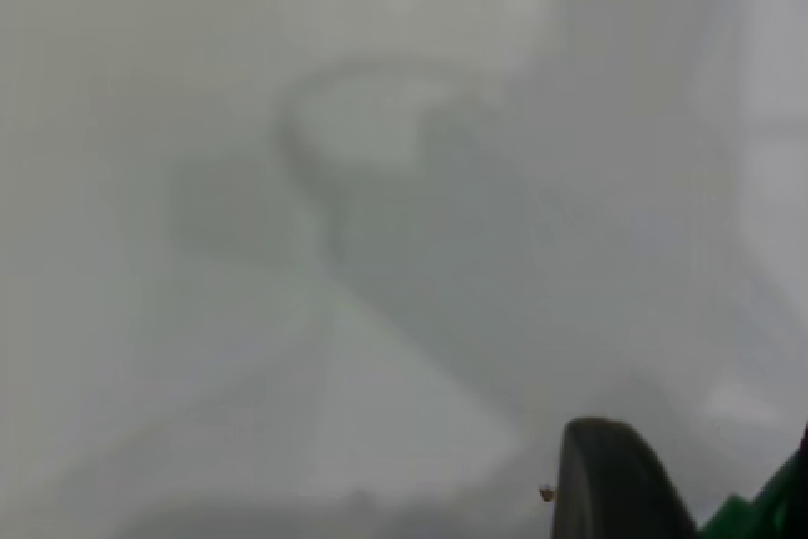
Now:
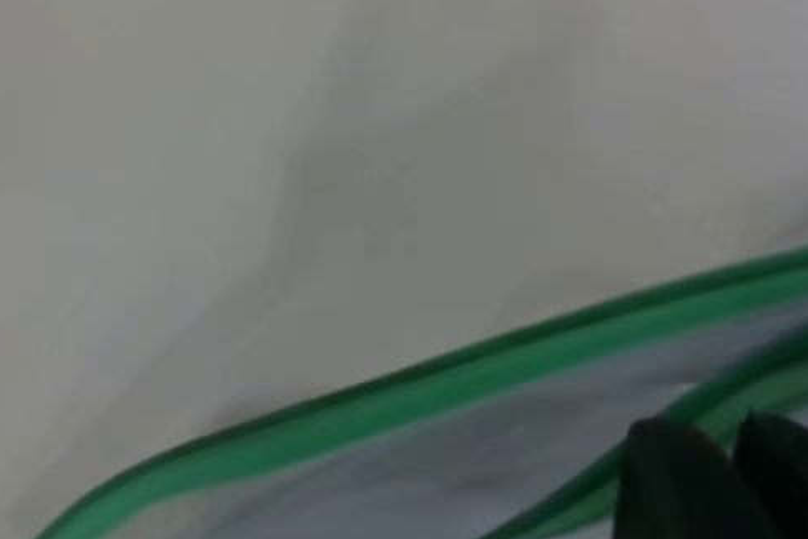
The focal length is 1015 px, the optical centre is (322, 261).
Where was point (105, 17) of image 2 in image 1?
out of view
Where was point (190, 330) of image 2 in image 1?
out of view
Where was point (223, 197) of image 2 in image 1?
out of view
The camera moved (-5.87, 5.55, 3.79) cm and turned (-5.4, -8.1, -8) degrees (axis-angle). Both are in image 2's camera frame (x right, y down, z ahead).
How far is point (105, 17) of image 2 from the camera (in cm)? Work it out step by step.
Same point in image 1: out of view, so can't triangulate
Depth ≈ 24.2 cm
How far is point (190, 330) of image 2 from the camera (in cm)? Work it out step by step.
Same point in image 1: out of view, so can't triangulate
Depth ≈ 23.0 cm
